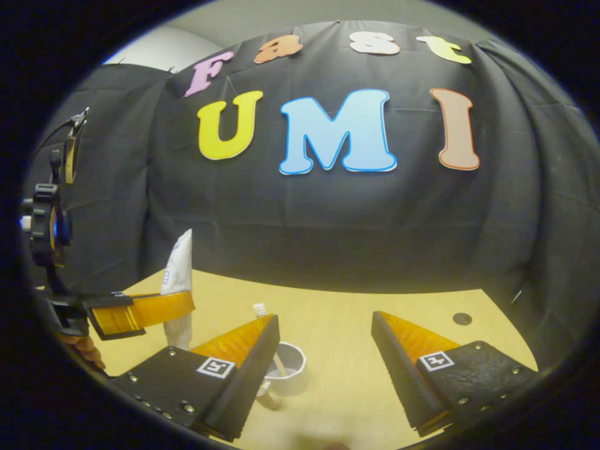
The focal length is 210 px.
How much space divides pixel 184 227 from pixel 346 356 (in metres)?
0.852

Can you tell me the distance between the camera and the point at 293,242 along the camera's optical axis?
0.654m

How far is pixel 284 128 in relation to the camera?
606 millimetres

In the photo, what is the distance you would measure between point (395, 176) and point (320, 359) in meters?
0.533

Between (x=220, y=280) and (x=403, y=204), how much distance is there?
0.614 metres

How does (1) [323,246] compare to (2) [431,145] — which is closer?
(2) [431,145]

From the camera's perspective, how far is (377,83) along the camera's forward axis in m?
0.456

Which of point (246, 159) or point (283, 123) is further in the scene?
point (246, 159)

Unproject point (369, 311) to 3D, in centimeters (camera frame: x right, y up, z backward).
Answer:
(16.0, -23.2, -41.2)

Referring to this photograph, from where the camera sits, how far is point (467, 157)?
0.393m

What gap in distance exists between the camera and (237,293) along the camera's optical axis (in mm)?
514

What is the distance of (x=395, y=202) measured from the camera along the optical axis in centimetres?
51.4

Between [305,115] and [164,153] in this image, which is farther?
[164,153]

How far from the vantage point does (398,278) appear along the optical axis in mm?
556

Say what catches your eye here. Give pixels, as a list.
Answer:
- cup (289, 366)
- toothbrush (260, 310)

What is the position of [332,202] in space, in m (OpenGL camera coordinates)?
(0.094, 0.077, -0.585)

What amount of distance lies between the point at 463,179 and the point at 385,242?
1.081 ft

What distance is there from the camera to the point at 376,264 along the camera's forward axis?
0.572 m
